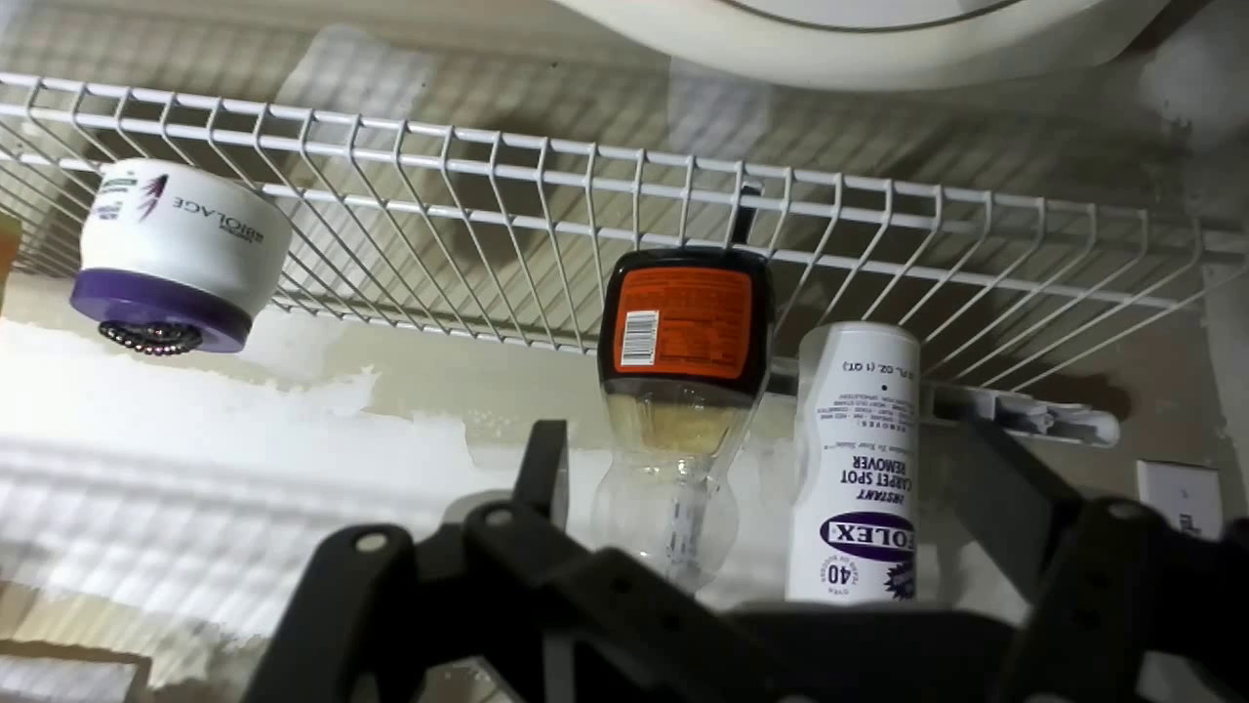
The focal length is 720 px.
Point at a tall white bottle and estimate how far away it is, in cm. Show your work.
Position in the image: (859, 460)
Edge pixels: (798, 462), (917, 465)
Span in pixels = sqrt((917 - 798)^2 + (465 - 462)^2) = 119 px
Actual span: about 7.2 cm
Depth = focal length * actual span / span in pixels = 720 * 7.2 / 119 = 43.6 cm
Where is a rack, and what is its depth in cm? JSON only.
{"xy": [410, 127], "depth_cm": 37.8}
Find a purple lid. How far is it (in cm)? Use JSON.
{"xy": [156, 303], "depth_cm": 38.3}
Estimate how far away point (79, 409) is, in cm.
66.3
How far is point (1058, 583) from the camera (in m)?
0.091
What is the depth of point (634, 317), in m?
0.399
